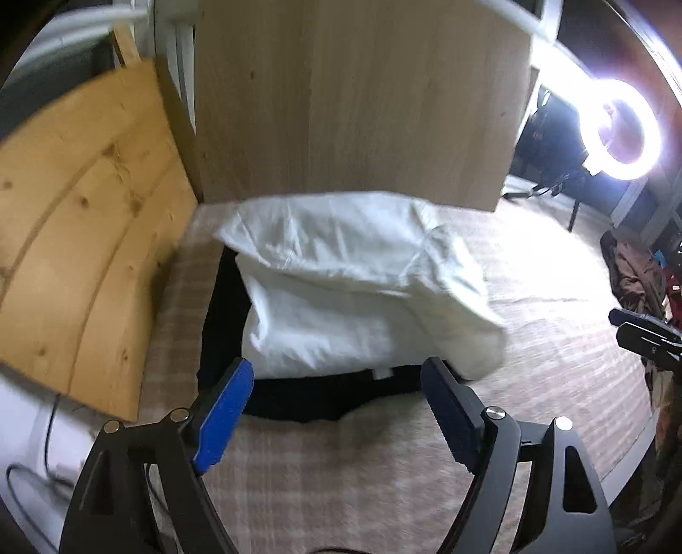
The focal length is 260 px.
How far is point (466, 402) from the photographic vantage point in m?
0.08

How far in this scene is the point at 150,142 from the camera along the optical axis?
0.24 meters

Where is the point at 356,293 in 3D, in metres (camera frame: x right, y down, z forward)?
(0.016, 0.007, 0.244)

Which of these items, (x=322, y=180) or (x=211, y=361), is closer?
(x=211, y=361)

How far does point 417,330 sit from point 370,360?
0.06 meters

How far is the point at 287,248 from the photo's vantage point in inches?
9.94

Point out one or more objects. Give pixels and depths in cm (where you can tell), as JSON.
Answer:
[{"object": "wooden cabinet", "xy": [354, 98], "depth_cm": 30.6}, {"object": "white garment", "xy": [350, 290], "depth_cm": 24.2}, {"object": "ring light", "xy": [620, 128]}, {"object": "checked rug", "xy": [533, 273], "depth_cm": 37.2}]

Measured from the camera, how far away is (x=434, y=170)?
1.308ft

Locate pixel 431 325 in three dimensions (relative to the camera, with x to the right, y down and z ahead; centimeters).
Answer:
(8.7, 3.7, 23.4)

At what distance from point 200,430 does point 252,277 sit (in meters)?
0.19

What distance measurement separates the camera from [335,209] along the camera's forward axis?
0.918 ft

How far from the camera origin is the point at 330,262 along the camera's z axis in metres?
0.25

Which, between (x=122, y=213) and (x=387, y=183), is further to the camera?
(x=387, y=183)

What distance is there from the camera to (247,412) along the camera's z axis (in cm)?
20.8

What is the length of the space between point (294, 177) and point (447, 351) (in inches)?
12.98

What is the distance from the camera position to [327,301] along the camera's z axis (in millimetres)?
239

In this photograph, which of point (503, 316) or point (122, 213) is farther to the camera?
point (503, 316)

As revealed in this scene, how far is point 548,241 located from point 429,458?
20.62 inches
